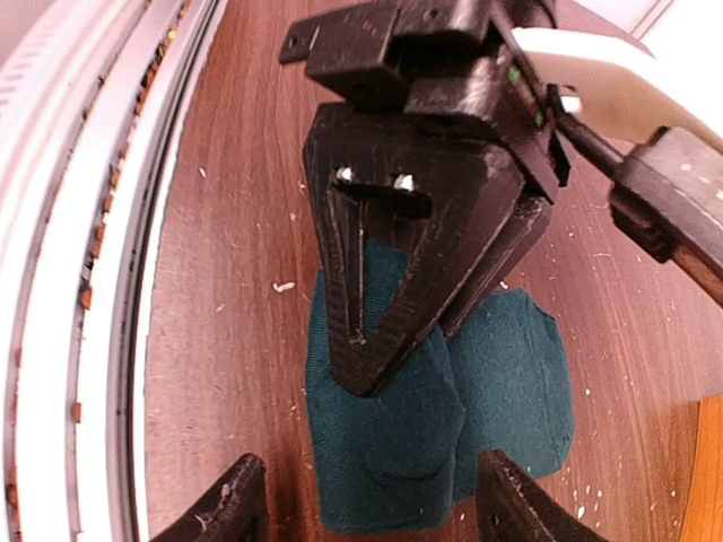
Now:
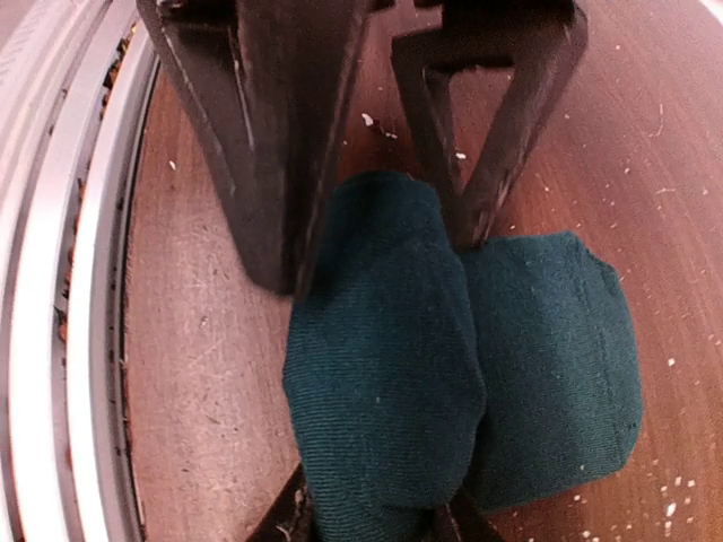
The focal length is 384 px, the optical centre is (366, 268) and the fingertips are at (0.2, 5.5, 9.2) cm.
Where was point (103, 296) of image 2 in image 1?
[126, 274]
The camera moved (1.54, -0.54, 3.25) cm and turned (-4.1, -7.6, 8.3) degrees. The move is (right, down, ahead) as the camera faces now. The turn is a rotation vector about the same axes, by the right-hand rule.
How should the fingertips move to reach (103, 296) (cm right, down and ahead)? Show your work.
Same point in image 1: (126, 274)
Lens distortion: too large to triangulate
Estimated depth ≈ 10.9 cm
Right of the camera ≈ -8.9 cm
Down from the camera ≈ 1.0 cm
Offset = (right, down, depth) − fingertips = (-8.9, 1.0, 10.9) − (0.2, 5.5, 9.2) = (-9.1, -4.5, 1.7) cm
Between the fingers? no
